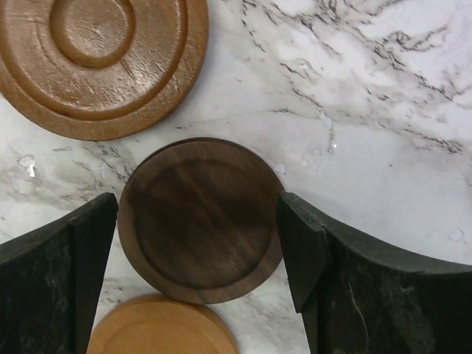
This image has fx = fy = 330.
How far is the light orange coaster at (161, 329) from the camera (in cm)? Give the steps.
Physical size ≈ 7.1 cm
Opposite edges: (98, 324), (225, 324)
Size in pixels = 225 − 98 = 127 px
Distance from the camera = focal length × physical size ÷ size in pixels = 330 × 7.1 ÷ 127 = 18.4 cm
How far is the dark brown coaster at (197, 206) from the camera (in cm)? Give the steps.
Physical size ≈ 9.0 cm
Opposite edges: (198, 304), (201, 137)
Size in pixels = √((201 − 198)² + (304 − 137)²) = 167 px
Distance from the camera = focal length × physical size ÷ size in pixels = 330 × 9.0 ÷ 167 = 17.8 cm
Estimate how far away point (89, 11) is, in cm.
15.2
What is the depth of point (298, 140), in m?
0.165
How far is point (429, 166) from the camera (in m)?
0.166
